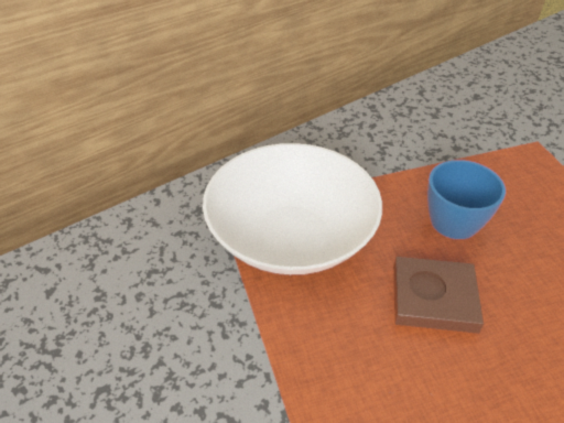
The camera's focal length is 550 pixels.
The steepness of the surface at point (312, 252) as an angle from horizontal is 3°.
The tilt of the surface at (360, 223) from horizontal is 52°.
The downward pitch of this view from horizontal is 46°.
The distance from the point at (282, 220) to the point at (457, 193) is 19cm.
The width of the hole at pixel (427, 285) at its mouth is 3cm.
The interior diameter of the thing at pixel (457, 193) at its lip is 7cm.
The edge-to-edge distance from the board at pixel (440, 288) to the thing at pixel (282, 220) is 3cm.
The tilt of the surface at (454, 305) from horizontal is 0°.
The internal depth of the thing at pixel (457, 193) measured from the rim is 5cm.
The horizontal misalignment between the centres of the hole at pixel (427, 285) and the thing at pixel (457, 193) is 11cm.
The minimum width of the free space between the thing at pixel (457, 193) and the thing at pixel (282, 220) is 5cm.
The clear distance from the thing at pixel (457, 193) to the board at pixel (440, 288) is 4cm.
